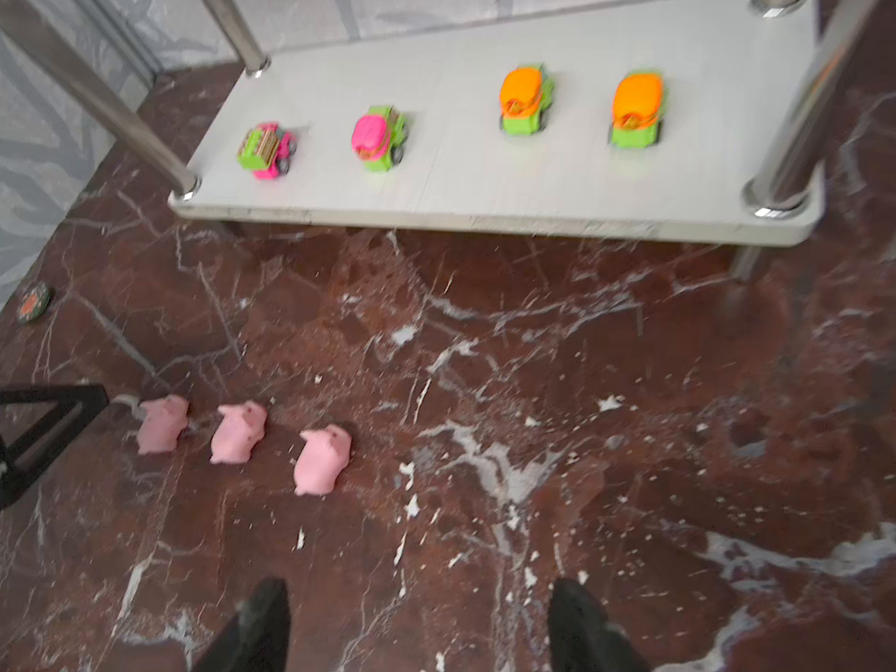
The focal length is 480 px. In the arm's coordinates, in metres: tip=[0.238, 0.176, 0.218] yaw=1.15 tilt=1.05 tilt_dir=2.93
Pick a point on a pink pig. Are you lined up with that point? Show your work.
Pink pig: at (324, 458)
Going straight down, the gripper lands at: (537, 622)
Gap right in the picture ≈ -0.127 m
Gap up in the picture ≈ 0.092 m
Picture right, in the arm's axes = (cos(yaw), sin(yaw)) = (cos(1.15), sin(1.15)) = (0.408, 0.913)
Picture up, in the arm's axes = (-sin(yaw), cos(yaw)) = (-0.913, 0.408)
Move = gap right × picture right + gap up × picture up = -0.127 × (0.408, 0.913) + 0.092 × (-0.913, 0.408) = (-0.136, -0.078) m
Target = tip + move = (0.238, 0.176) + (-0.136, -0.078) = (0.102, 0.098) m
Distance to move = √((-0.136)² + (-0.078)²) = 0.157 m
Lined up (within 0.02 m)? 0.157 ≥ 0.02, so no
